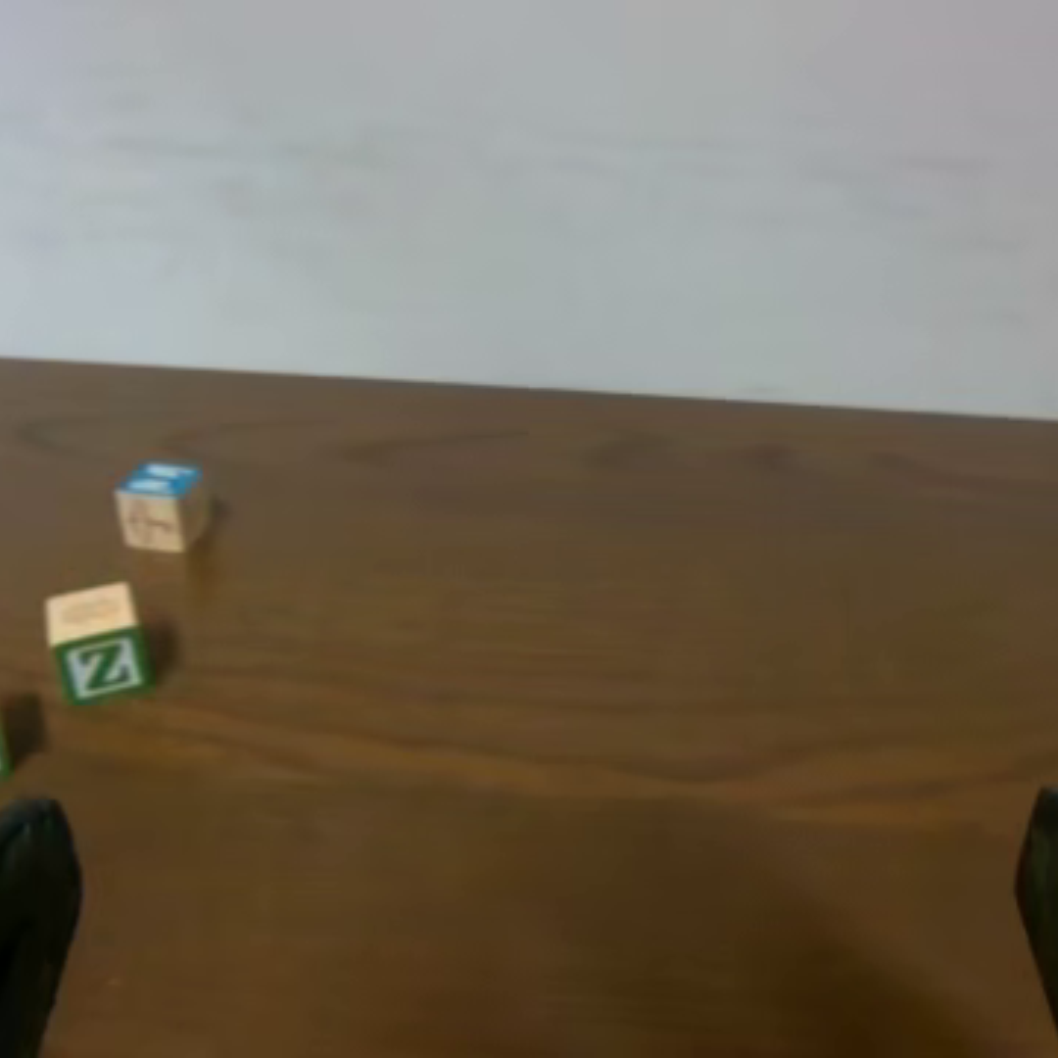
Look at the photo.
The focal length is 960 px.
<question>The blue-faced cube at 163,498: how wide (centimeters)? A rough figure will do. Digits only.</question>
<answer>4</answer>
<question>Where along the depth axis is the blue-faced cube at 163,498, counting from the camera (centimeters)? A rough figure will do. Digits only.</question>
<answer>42</answer>
